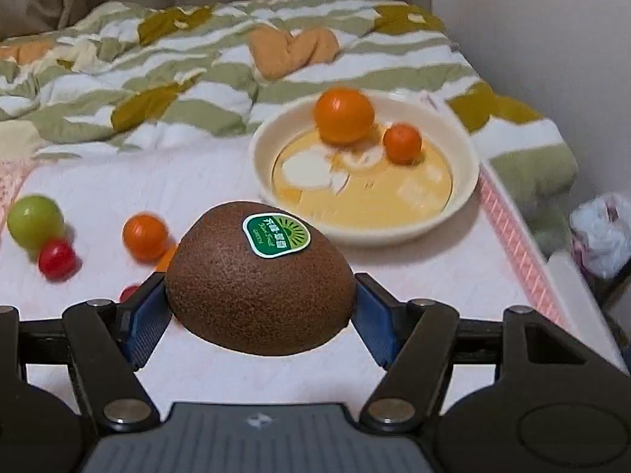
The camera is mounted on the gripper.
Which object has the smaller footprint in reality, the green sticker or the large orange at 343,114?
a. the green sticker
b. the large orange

a

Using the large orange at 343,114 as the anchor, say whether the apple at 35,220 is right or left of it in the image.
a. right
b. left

b

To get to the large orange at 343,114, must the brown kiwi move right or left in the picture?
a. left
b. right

b

